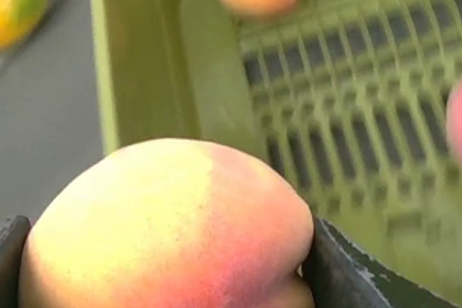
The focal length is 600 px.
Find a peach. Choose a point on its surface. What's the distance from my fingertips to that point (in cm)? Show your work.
Where the fingertips would meet: at (172, 231), depth ≈ 14.9 cm
Peach: at (165, 298), depth ≈ 10.7 cm
Ahead = object depth − fingertip depth = 10.7 − 14.9 = -4.2 cm
Right of the fingertips ≈ 0.0 cm
Down from the fingertips ≈ 0.6 cm
Distance = √(ahead² + right² + down²) = √((-4.2)² + 0.0² + 0.6²) = 4.2 cm
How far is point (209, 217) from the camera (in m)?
0.114
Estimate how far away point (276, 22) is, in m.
0.478
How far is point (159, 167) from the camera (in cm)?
12.3
